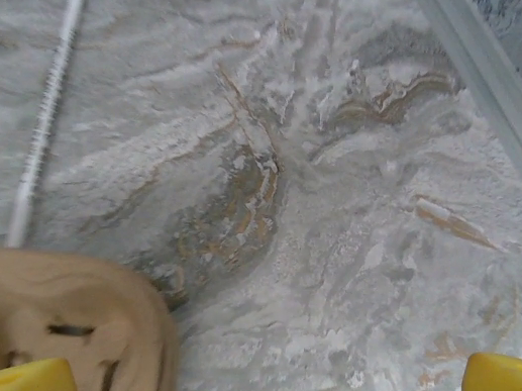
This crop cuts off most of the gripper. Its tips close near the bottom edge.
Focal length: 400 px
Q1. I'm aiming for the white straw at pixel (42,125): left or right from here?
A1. Left

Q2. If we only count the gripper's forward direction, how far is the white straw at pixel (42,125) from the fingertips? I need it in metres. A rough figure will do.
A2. 0.16 m

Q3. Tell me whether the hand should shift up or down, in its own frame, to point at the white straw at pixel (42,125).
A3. Up

